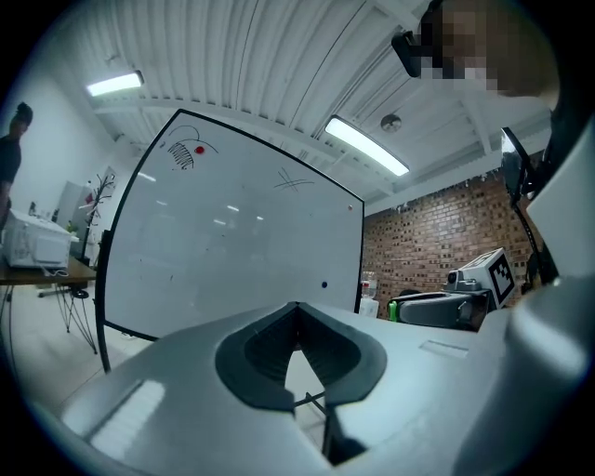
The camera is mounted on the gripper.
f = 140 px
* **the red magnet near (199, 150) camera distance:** 426 millimeters
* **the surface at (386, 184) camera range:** 2220 millimeters
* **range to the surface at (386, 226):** 2277 millimeters
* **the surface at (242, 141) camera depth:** 520 millimeters
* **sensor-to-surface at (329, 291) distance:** 678 millimeters
